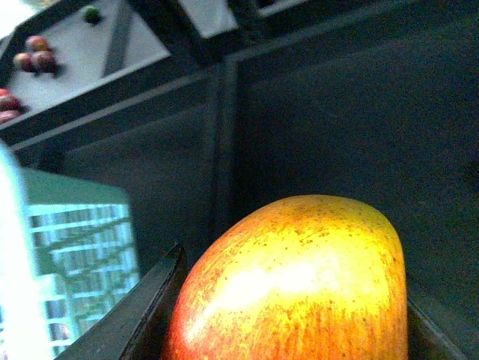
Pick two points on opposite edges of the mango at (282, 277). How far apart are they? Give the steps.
Actual size ≈ 5.2 cm
Opposite edges: (187, 277), (405, 277)
Size in pixels = 405 - 187 = 218 px
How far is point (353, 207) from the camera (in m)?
0.074
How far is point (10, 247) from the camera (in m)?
0.152
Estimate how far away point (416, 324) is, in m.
0.067
